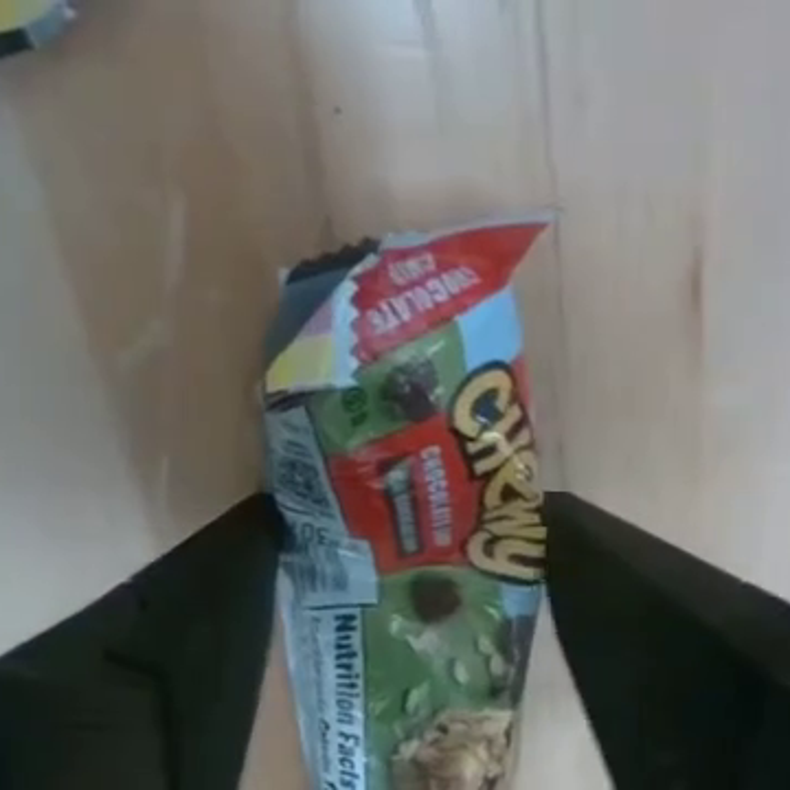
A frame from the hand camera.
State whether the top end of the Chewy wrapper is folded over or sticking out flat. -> Folded over
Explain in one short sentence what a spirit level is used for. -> A spirit level is used to check whether a surface is truly horizontal or vertical.
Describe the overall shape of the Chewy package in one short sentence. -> It is long and roughly rectangular.
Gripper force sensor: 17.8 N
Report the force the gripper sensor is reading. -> 17.8 N
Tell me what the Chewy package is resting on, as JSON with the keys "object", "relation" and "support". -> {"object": "Chewy package", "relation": "on", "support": "wooden surface"}
